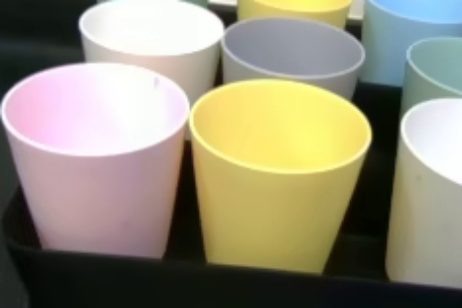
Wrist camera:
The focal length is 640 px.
the yellow cup at (279, 133) breadth - 6 cm
the pink cup at (95, 115) physical width - 6 cm
camera range to the pink cup at (95, 115) - 29 cm
depth of the black tray - 27 cm
